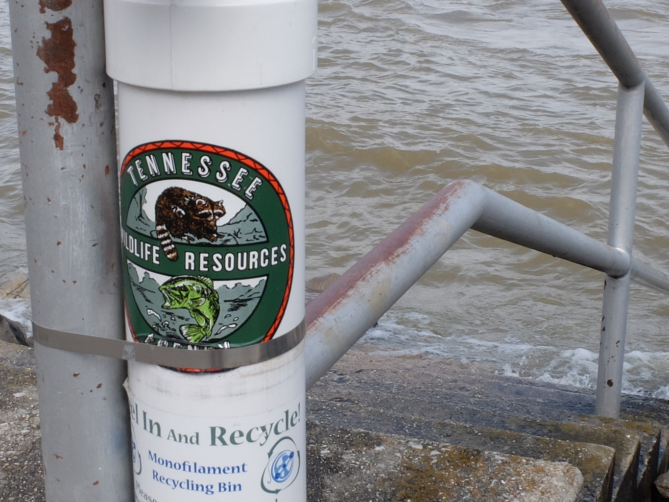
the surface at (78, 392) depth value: 107 centimetres
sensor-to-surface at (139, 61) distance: 98 centimetres
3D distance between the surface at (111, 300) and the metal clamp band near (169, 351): 8 centimetres
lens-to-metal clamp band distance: 101 centimetres
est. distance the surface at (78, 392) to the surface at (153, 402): 6 centimetres
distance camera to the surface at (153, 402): 104 centimetres
